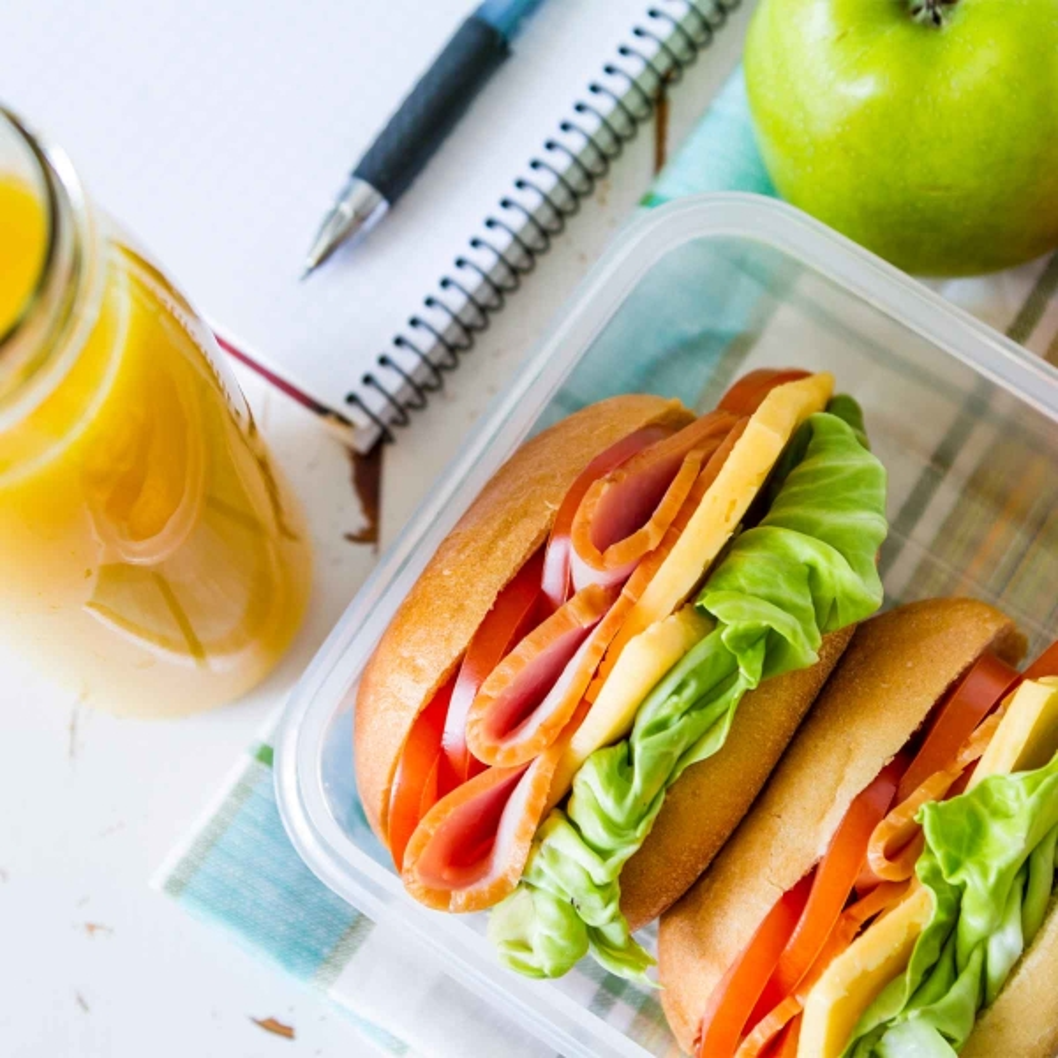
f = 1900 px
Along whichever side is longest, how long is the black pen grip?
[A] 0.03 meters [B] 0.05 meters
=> B
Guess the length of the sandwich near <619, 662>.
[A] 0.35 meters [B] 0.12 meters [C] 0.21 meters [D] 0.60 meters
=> B
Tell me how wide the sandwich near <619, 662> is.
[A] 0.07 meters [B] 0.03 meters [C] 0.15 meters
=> A
